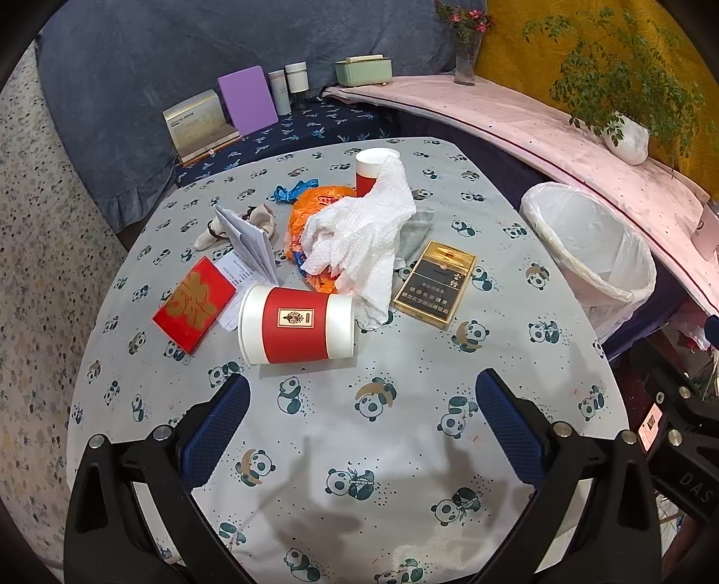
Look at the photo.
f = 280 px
what is distance of the upright red paper cup @ (371,169) to the camera
Measure in inches.
10.9 in.
what is distance of the black-and-gold cigarette pack @ (435,284) to the camera
Measure in inches.
10.2 in.
what is distance of the panda-print grey tablecloth @ (405,449) to the camera
Measure in inches.
7.1 in.
what is distance of the crumpled white paper towel @ (360,238) to the camera
Measure in inches.
9.6 in.
what is distance of the spot at (470,492) to the camera
Measure in inches.
6.0 in.
what is distance of the spot at (406,215) to the camera
Measure in inches.
10.0 in.
Find the depth of the spot at (175,374). Measure in inches.
9.1 in.
